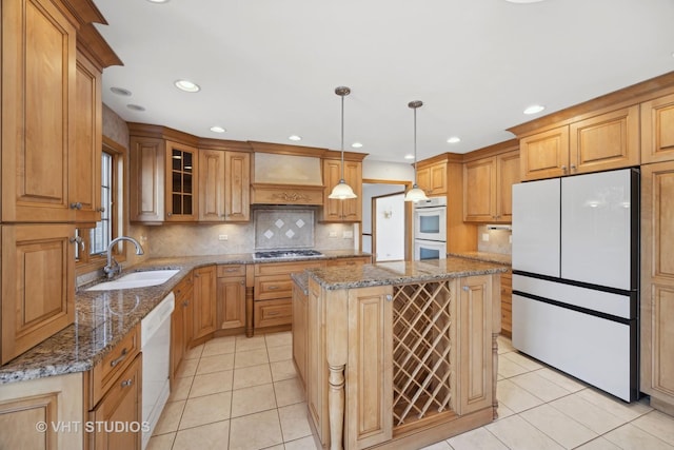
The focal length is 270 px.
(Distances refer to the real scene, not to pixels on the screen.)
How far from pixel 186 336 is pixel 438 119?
333 cm

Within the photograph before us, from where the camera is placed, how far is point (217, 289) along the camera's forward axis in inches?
125

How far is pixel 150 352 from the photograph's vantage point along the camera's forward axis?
1.59m

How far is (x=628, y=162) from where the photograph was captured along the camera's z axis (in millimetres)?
2100

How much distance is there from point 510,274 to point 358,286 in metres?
2.48

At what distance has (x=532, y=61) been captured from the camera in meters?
1.71

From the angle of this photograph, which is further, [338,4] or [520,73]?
[520,73]

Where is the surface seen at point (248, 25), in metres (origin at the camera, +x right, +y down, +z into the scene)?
(-0.47, -1.06, 1.42)

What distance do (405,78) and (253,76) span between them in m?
1.10

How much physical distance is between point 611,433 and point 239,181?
405 cm

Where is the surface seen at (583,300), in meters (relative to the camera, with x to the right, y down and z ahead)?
(2.10, 0.64, 2.26)

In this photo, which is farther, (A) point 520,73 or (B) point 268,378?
(B) point 268,378

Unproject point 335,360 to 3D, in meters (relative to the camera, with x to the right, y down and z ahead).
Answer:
(-0.01, 0.74, 1.45)

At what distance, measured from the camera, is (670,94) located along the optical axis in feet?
6.23

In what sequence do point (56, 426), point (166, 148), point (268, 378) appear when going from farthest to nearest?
point (166, 148), point (268, 378), point (56, 426)

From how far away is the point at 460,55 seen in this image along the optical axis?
165 cm

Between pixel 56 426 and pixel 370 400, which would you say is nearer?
pixel 56 426

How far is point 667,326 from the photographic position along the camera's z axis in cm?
192

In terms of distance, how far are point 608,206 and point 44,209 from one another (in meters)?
3.50

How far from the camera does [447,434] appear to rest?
1717mm

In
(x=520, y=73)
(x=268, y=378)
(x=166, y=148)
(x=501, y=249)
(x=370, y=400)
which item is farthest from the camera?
(x=501, y=249)

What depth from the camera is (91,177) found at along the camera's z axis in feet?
4.83

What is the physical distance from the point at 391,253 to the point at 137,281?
515 centimetres
